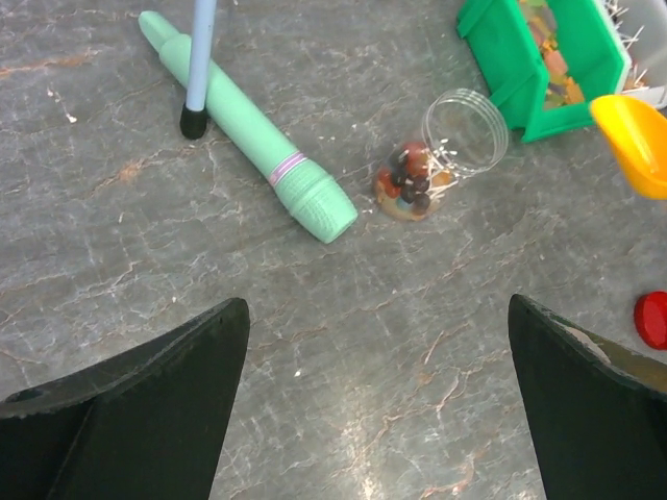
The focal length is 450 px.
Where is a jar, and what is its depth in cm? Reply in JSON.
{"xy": [453, 146], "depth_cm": 31.1}
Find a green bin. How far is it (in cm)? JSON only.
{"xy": [493, 28], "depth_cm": 45.4}
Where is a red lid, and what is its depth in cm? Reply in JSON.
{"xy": [659, 315], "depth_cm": 48.4}
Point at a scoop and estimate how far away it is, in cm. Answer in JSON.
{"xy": [665, 166], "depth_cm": 39.5}
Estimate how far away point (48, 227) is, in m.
0.311
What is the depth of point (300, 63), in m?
0.417
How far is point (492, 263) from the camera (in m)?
0.435
